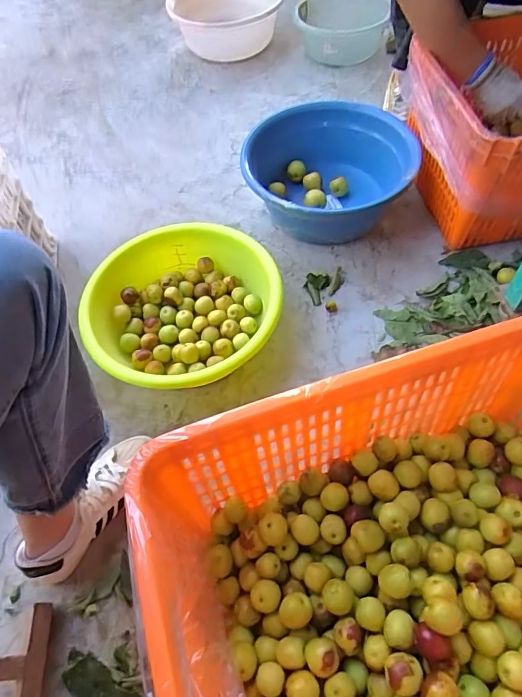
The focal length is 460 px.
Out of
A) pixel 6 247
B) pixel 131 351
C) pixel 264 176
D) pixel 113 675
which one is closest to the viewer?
pixel 6 247

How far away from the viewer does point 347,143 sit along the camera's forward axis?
3.288 ft

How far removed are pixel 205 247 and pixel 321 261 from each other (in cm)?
23.3

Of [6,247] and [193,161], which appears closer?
[6,247]

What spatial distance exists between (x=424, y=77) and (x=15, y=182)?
2.594 feet

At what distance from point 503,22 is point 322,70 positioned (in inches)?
22.76

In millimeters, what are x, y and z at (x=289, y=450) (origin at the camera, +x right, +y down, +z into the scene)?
(35, 125, 560)

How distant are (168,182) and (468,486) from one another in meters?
0.91

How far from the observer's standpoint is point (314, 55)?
136.4 centimetres

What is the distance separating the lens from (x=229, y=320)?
0.83 meters

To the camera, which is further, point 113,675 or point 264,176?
point 264,176

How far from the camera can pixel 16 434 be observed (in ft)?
1.50

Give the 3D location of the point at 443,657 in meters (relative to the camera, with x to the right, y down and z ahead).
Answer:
(0.190, 0.321, 0.476)

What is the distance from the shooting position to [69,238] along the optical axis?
39.91 inches

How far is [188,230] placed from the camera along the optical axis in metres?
0.86

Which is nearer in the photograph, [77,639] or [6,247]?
[6,247]

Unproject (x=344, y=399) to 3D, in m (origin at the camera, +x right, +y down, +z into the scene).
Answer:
(0.091, 0.056, 0.503)

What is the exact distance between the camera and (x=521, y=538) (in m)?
0.55

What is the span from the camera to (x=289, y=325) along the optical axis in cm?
85.5

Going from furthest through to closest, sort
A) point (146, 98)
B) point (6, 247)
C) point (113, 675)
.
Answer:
point (146, 98)
point (113, 675)
point (6, 247)

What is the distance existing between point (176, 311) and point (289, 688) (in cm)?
59.4

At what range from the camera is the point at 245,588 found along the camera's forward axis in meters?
0.57

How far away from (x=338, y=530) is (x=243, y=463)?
14.8cm
